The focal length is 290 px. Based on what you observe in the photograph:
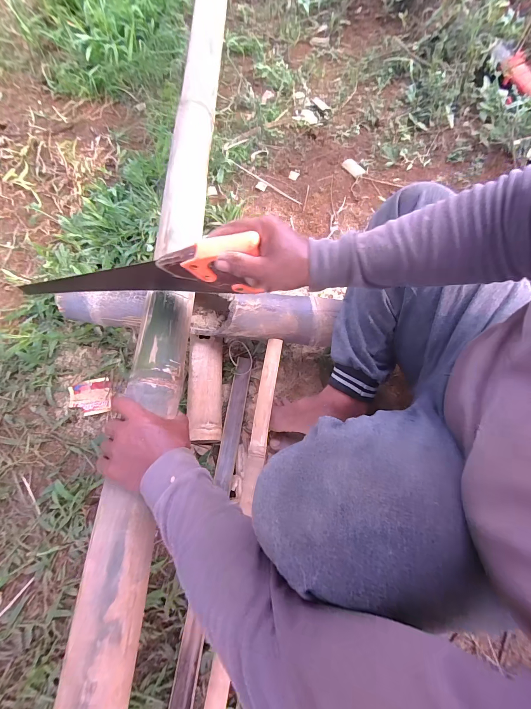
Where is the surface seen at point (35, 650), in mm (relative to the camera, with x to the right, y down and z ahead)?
(-380, 490, 480)

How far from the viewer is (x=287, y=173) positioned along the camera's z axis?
85.3 centimetres

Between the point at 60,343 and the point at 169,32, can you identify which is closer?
the point at 60,343

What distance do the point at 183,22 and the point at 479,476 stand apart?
5.219 feet

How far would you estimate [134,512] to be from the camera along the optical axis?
371 mm

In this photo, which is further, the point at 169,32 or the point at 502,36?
the point at 169,32

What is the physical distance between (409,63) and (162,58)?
0.798 m

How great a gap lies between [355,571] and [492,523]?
0.295 ft

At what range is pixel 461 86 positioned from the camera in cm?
87.0

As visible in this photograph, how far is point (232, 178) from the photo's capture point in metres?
0.826

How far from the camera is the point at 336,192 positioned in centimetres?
82.8

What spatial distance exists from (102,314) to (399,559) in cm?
58.7

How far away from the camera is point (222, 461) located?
578 millimetres

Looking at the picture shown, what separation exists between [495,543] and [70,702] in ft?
1.494

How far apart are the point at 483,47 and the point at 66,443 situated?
1.504 m

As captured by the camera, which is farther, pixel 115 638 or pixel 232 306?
pixel 232 306

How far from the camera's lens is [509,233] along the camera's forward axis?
27.9cm

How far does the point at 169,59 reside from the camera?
96.3cm

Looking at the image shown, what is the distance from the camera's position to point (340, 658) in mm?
148

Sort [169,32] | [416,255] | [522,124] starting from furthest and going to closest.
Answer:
[169,32], [522,124], [416,255]

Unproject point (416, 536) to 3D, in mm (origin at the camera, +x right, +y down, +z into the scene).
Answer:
(91, 110, 175)

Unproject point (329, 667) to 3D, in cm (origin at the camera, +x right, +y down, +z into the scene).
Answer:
(3.2, 15.8, 14.6)

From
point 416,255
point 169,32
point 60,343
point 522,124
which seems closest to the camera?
point 416,255
